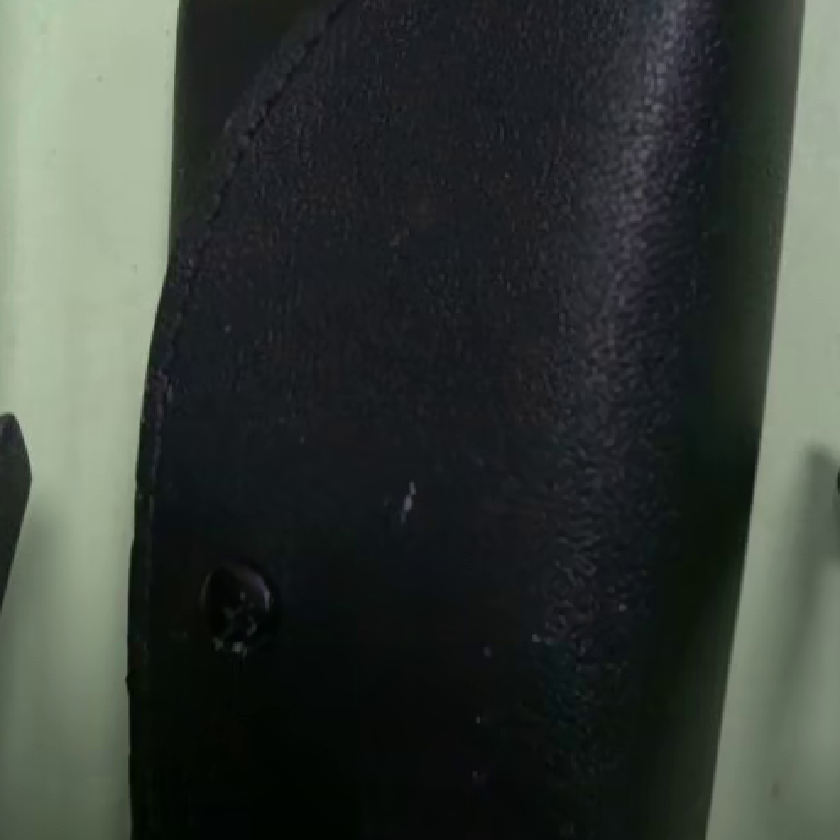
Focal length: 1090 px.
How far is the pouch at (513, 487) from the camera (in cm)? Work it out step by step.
True size ~ 6.8 cm
Edge pixels: (139, 452), (750, 510)
Apparent size = sqrt((750 - 139)**2 + (510 - 452)**2) = 614 px
Distance from the camera = focal length * true size / apparent size = 1090 * 6.8 / 614 = 12.1 cm
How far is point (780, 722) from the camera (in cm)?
13.7
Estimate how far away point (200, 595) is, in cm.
12.3
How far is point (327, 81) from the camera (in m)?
0.114
